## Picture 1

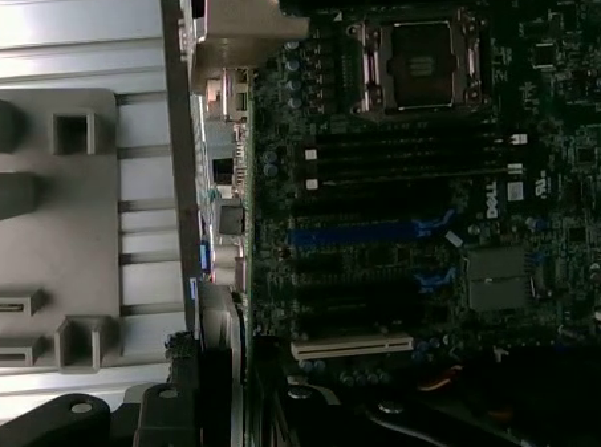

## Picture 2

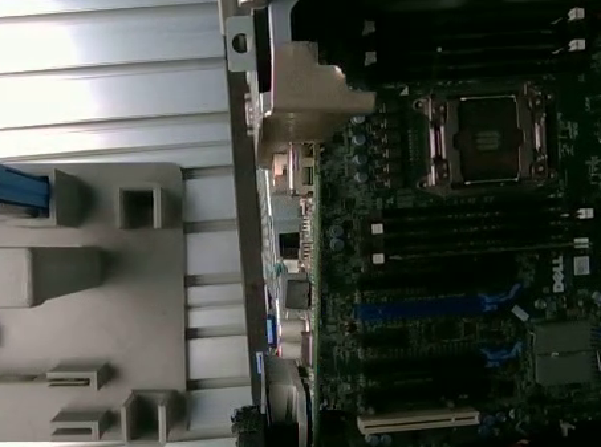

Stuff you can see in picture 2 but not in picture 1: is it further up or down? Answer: Up
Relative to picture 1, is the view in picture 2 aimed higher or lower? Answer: Higher
